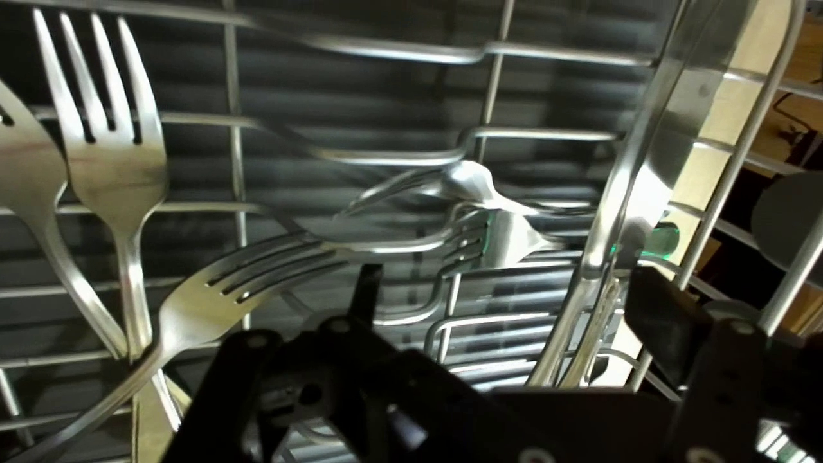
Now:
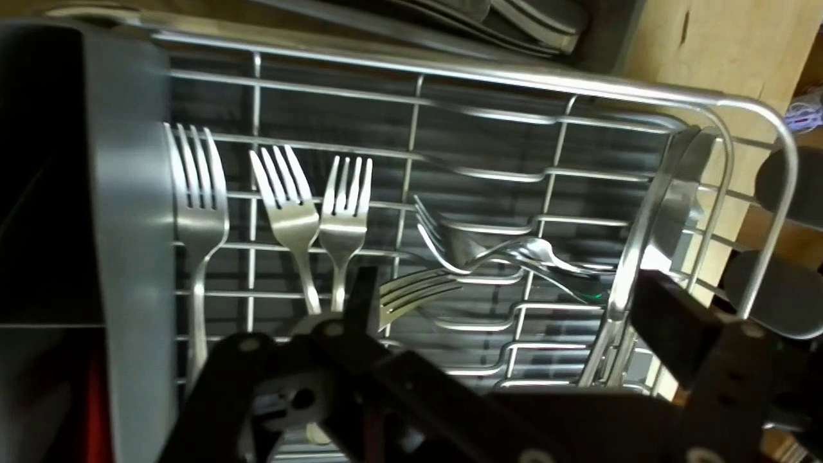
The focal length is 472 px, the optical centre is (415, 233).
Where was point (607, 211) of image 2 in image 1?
[583, 118]
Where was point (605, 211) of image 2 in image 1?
[580, 118]
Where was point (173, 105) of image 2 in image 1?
out of view
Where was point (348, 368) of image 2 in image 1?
on the gripper
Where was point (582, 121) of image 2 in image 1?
out of view
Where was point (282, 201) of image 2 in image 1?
out of view
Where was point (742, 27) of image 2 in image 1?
out of view
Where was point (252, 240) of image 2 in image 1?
out of view
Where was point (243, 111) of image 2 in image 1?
out of view
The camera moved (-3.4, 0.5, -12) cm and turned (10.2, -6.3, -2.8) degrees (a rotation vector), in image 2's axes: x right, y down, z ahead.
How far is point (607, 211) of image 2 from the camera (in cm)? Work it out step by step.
Match in image 1: (583, 118)
Lens distortion: small
With the camera's turn undone = (583, 118) rotated by (-10.2, 6.3, 2.8) degrees = (642, 211)
Disparity in x = 642 - 607 = 35 px
Pixels from centre = 642 - 415 = 227 px
Depth = (focal length × move right - pixels from centre × move ahead) / disparity = (472 × (-3.4) - 227 × (-12)) / 35 = (-1604.8 - (-2724)) / 35 = 1119.2 / 35 = 32.0 cm
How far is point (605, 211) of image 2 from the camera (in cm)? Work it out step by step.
Match in image 1: (580, 118)
Lens distortion: small
With the camera's turn undone = (580, 118) rotated by (-10.2, 6.3, 2.8) degrees = (639, 211)
Disparity in x = 639 - 605 = 34 px
Pixels from centre = 639 - 415 = 224 px
Depth = (focal length × move right - pixels from centre × move ahead) / disparity = (472 × (-3.4) - 224 × (-12)) / 34 = (-1604.8 - (-2688)) / 34 = 1083.2 / 34 = 31.9 cm
